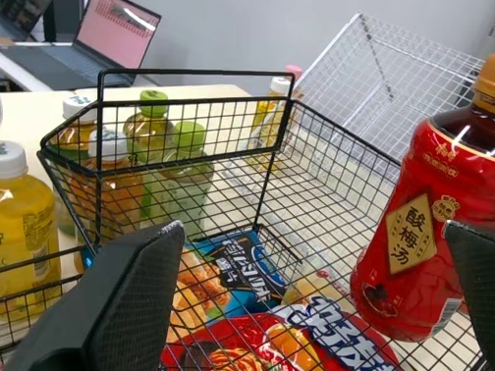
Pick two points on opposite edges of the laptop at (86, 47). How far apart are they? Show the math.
Real span ~ 36.0 cm
Opposite edges: (40, 80), (142, 8)
Span in the image = sqrt((142 - 40)**2 + (80 - 8)**2) = 125 px
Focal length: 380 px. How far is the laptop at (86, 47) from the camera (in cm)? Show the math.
Depth = focal length * real span / span in the image = 380 * 36.0 / 125 = 109.4 cm
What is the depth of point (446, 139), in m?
0.172
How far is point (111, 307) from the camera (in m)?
0.063
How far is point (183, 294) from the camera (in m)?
0.307
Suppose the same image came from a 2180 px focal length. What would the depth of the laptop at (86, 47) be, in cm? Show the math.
Depth = focal length * real span / span in the image = 2180 * 36.0 / 125 = 627.8 cm
